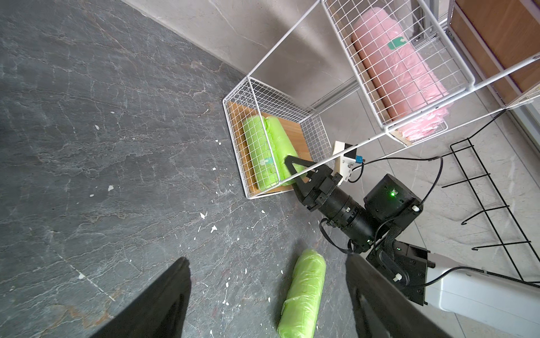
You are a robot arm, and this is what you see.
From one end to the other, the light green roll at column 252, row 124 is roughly one hundred twenty-eight millimetres.
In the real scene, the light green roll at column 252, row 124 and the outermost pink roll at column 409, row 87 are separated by two hundred thirty-six millimetres, point to point.
